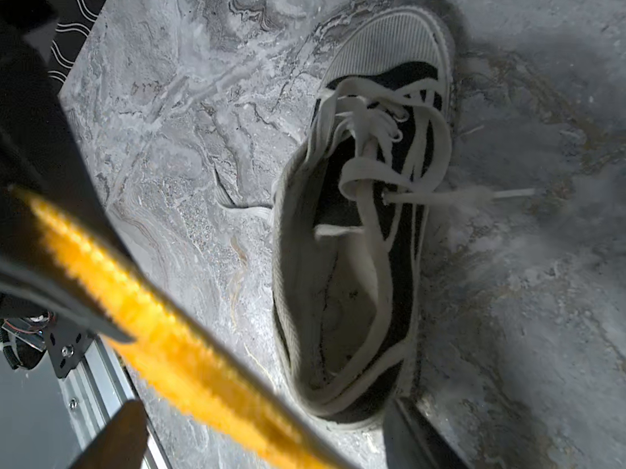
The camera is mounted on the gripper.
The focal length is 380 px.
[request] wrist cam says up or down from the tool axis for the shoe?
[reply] up
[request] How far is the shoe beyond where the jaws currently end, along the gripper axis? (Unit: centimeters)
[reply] 10.1
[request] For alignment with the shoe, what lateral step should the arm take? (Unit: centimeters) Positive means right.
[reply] 4.2
